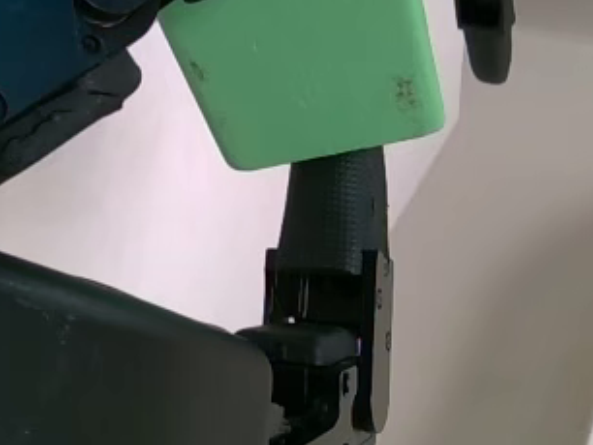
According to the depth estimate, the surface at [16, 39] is 7.8 centimeters from the camera.
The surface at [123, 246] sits 41.1 centimeters from the camera.
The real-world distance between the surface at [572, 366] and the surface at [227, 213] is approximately 56.9 centimeters.
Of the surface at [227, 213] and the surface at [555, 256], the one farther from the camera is the surface at [555, 256].
